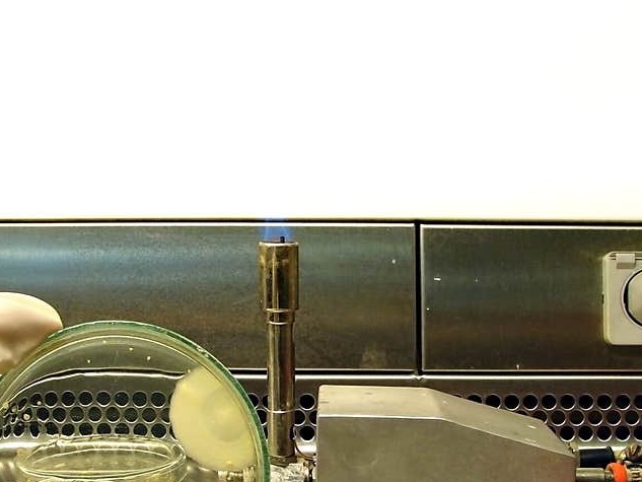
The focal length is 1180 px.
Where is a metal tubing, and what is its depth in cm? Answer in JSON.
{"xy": [280, 341], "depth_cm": 70.0}
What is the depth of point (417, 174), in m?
0.840
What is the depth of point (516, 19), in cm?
83.0
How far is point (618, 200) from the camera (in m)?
0.840
